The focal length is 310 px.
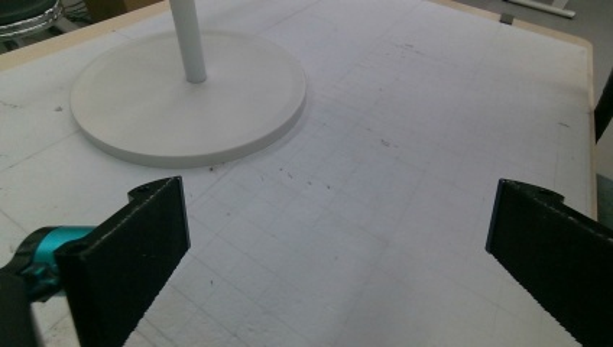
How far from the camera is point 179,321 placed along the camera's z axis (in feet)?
0.544

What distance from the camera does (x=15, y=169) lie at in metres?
0.224

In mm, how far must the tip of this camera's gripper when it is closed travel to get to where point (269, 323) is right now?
97

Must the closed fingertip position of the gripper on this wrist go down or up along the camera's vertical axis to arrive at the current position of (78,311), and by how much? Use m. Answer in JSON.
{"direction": "down", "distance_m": 0.019}

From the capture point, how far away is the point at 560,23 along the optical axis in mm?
2067

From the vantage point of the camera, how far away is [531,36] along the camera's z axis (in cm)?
47.2

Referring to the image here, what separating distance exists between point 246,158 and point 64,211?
12.6 centimetres

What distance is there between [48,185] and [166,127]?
0.290ft

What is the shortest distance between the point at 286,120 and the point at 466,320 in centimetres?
19.3

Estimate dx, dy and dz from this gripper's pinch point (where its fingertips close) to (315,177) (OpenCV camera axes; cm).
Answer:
(-0.3, -0.5, 13.0)

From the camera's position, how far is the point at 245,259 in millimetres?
193

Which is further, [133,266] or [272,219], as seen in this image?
[272,219]

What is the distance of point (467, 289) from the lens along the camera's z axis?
0.192 meters

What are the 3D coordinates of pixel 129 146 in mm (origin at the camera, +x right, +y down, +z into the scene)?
(-133, -20, 235)

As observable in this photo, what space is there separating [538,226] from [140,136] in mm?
253

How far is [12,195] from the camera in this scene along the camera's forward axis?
209 mm

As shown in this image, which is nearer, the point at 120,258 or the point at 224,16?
the point at 120,258

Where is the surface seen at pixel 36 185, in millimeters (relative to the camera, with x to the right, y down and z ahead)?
(-187, 8, 216)

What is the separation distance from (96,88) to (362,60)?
0.279m

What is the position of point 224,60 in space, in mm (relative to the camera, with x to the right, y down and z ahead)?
(-86, -119, 327)

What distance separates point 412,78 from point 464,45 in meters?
0.140

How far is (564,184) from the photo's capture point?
0.263m

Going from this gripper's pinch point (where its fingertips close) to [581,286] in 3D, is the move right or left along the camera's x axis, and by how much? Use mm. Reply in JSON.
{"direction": "right", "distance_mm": 48}

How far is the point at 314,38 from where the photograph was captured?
0.403 meters

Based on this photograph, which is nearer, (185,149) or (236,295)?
(236,295)

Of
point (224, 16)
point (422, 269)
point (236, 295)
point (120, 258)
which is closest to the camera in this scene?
point (120, 258)

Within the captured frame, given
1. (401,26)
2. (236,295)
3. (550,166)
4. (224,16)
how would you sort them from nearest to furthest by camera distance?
(236,295), (550,166), (224,16), (401,26)
